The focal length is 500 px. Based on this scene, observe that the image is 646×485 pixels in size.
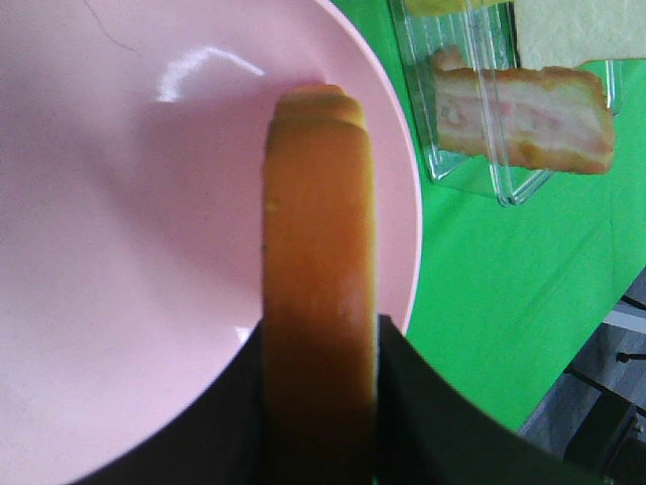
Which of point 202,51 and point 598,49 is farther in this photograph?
point 598,49

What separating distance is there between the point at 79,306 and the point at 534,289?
12.51 inches

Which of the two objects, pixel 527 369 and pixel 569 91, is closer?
pixel 569 91

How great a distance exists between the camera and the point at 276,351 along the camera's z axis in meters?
0.074

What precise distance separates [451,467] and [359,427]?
0.055ft

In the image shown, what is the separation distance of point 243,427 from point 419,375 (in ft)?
0.108

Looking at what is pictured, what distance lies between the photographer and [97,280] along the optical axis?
0.162 meters

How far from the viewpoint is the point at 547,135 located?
203 millimetres

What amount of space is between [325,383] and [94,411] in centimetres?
12.6

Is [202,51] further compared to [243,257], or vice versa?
[243,257]

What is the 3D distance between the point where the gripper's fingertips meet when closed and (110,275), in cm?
8.3

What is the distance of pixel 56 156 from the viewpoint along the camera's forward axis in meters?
0.148

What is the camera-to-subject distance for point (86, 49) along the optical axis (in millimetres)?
147

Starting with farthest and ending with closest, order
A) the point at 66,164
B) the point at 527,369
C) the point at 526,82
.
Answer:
the point at 527,369, the point at 526,82, the point at 66,164

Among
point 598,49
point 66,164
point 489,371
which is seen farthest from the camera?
point 489,371

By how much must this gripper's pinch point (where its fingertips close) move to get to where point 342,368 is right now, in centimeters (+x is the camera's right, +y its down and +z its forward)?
(0.3, -1.0, -4.7)

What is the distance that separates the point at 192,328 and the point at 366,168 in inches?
5.24

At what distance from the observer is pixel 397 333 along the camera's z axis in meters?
0.106

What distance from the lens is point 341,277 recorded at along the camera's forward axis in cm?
7.2

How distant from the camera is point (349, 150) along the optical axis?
7.5cm

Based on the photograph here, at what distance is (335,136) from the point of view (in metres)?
0.076

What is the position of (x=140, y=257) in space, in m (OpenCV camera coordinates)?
(-0.061, 0.012, 0.170)

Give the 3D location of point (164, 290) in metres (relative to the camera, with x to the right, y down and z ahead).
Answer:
(-0.056, 0.025, 0.177)

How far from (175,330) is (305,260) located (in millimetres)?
126

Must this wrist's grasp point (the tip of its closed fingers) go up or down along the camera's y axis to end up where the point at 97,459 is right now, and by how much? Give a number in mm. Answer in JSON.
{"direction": "down", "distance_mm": 48}

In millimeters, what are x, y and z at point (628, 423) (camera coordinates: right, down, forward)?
(279, 185, 456)

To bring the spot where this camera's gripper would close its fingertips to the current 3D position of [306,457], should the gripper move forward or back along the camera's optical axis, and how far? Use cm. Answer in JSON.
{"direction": "back", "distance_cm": 4.5}
